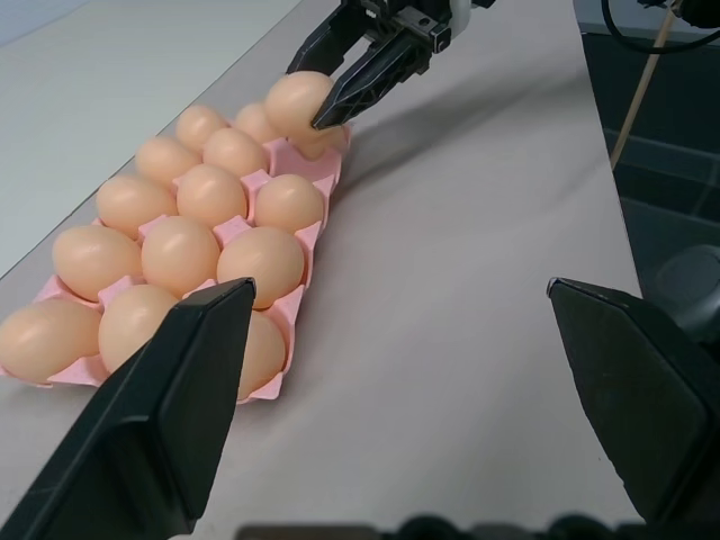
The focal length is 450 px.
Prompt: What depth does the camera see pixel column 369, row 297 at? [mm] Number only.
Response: 245

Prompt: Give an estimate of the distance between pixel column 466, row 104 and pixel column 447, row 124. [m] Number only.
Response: 0.039

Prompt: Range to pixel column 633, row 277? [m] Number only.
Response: 0.238

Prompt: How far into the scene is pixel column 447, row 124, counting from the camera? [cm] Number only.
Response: 36.1

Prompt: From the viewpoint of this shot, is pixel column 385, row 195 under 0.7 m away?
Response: Yes

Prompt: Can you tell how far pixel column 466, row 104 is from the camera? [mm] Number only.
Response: 382

